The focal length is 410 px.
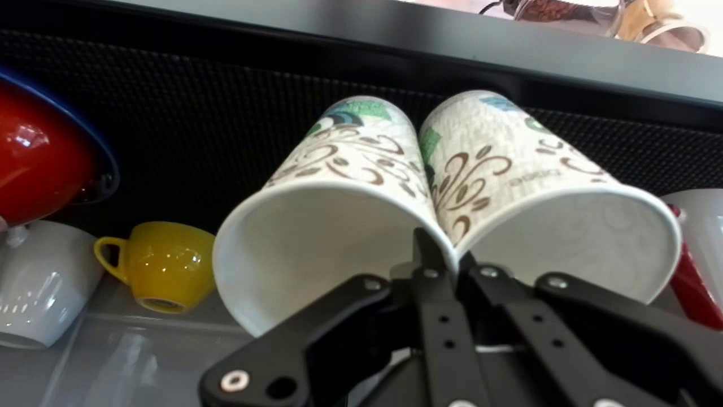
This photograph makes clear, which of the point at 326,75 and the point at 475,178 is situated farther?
the point at 326,75

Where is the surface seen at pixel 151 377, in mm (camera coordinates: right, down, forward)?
(-215, 173, 420)

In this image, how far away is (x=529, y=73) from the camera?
0.218 metres

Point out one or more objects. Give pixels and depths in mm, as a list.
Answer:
- teacup [171,263]: 367 mm

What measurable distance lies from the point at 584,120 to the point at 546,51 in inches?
1.81

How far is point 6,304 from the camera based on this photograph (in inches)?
13.98

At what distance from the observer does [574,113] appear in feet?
0.776

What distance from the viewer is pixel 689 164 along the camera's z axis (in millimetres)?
267

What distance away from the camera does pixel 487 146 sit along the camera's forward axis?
170mm

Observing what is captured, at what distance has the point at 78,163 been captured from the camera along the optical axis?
25.8cm

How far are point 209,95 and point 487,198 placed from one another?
0.174 metres

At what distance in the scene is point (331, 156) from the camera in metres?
0.151

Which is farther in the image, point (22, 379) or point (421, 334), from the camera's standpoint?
point (22, 379)

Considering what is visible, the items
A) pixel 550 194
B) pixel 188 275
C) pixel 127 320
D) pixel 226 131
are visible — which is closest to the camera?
pixel 550 194

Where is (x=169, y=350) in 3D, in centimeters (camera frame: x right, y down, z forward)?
(-20.4, 15.1, 43.5)

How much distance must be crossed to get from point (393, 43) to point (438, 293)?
5.76 inches

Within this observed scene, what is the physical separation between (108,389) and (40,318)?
0.098m

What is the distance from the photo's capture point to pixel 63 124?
24.1cm
